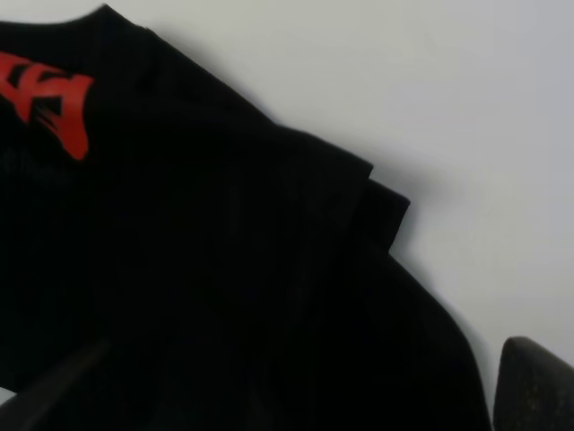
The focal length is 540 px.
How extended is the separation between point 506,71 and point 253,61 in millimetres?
86

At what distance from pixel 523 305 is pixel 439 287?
2.7cm

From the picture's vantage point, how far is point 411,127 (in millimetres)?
187

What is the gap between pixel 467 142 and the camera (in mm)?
183

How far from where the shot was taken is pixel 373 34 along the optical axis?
7.47 inches

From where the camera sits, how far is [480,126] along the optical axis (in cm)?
18.3

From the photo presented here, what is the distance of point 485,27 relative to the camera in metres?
0.183

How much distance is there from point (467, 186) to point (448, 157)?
0.037 ft

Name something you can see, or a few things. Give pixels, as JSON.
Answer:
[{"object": "cloth", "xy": [198, 270]}]

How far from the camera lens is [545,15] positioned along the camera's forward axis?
0.590 feet

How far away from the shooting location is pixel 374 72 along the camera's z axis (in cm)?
18.9

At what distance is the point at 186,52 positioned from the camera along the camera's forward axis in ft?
0.649

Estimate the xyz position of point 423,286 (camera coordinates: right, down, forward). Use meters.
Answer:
(0.045, 0.024, 0.185)

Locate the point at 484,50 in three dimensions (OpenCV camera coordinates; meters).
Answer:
(0.065, -0.055, 0.184)
